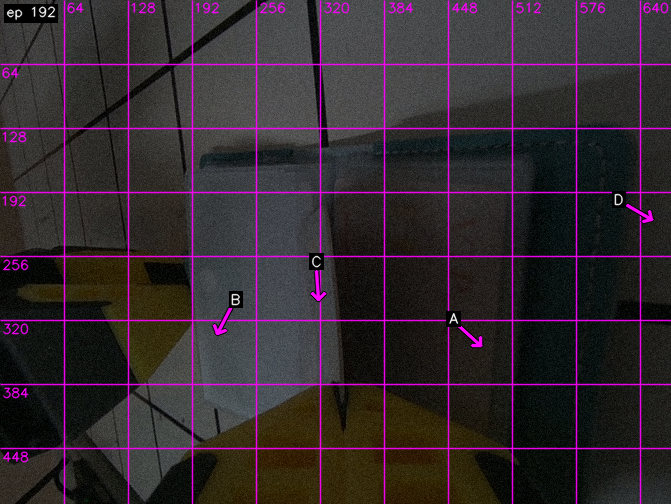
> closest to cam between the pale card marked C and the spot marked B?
Pretty sure it's the pale card marked C.
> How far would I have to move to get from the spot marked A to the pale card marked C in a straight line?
They're about 0.039 m apart.
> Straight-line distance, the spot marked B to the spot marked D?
Roughly 0.136 m.
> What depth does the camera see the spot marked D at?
Close to 0.076 m.
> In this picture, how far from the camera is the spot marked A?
Estimated at 0.086 m.
